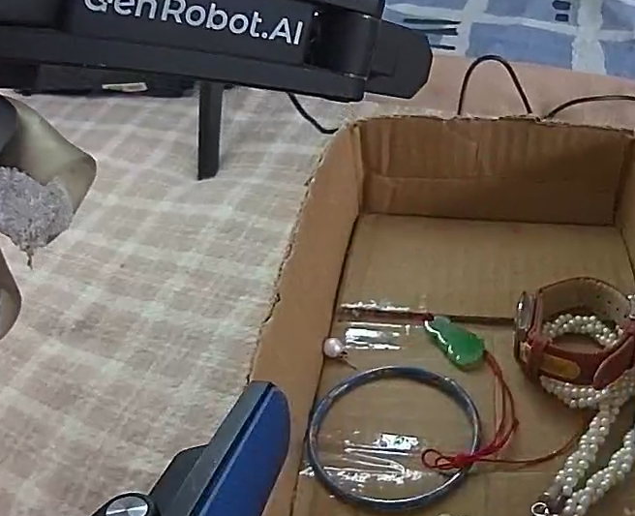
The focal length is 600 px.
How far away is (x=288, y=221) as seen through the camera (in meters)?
0.355

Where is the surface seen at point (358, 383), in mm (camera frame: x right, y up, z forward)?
(17, -55, 258)

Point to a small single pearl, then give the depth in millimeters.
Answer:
(336, 349), 268 millimeters

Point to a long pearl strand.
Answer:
[600, 441]

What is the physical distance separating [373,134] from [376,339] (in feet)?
0.366

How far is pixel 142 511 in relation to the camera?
0.082m

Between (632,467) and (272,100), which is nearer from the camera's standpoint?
(632,467)

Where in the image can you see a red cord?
(504, 418)

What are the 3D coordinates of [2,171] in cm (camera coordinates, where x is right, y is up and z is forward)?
(-6.8, 1.7, 11.3)

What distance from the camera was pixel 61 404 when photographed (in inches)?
10.68

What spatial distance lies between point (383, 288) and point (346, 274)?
0.073ft

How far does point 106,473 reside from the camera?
0.241 meters

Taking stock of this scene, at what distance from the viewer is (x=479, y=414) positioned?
23.1 cm

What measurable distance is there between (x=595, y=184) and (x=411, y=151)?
0.343 ft

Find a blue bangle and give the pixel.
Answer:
[396,449]

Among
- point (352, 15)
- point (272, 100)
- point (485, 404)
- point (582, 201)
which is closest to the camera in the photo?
point (352, 15)

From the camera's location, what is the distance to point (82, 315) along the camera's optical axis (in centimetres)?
31.5

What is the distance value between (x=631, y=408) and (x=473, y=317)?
0.284ft

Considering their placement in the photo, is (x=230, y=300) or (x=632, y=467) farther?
(x=230, y=300)

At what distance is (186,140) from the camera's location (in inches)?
17.37

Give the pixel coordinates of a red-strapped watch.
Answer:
(563,345)

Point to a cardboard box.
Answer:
[325,208]

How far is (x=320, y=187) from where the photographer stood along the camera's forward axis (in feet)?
0.910
